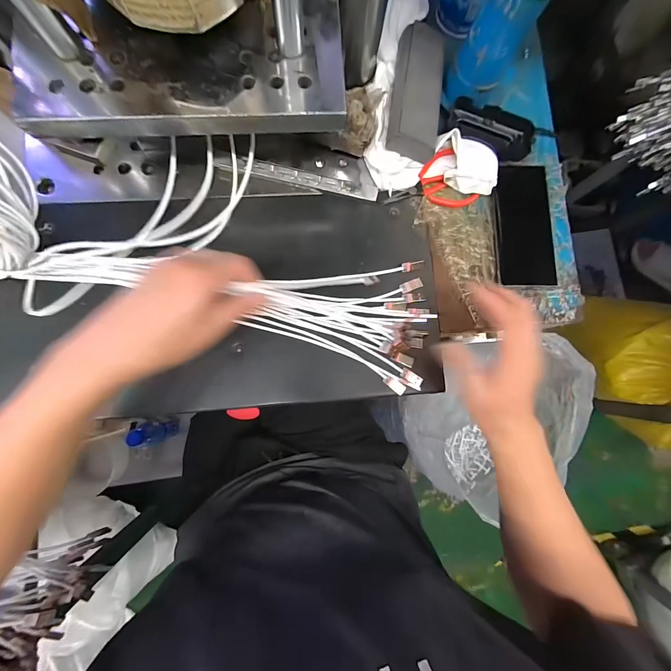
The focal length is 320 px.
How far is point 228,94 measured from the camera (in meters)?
0.277

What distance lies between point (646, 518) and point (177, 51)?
74.70 inches

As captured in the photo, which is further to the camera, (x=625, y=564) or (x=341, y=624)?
(x=625, y=564)

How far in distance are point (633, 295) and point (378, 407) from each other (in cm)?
113.3

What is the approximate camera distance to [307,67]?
0.961ft

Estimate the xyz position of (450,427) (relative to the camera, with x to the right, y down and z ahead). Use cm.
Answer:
(21.8, 17.4, 60.1)

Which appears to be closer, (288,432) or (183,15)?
(183,15)

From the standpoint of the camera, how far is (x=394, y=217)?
40.5 centimetres

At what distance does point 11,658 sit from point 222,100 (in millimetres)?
612

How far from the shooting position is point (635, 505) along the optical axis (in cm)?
124.5

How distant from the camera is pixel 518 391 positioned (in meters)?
0.313

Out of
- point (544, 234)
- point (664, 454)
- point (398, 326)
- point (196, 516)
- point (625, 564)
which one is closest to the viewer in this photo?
point (398, 326)

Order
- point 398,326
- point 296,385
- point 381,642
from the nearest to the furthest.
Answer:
point 381,642, point 398,326, point 296,385

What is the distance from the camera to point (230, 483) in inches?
17.98

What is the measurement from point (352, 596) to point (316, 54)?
0.472 m

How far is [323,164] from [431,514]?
49.95 inches

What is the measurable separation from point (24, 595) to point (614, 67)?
1.975 metres

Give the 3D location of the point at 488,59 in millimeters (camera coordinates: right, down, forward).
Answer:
(170, -306, 352)

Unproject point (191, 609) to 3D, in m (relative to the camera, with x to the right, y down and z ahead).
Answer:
(-0.126, 0.240, 0.278)

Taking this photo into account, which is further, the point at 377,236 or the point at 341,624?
the point at 377,236

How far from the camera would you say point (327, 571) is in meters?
0.293

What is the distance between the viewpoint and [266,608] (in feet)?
0.876

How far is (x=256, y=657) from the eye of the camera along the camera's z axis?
8.99 inches
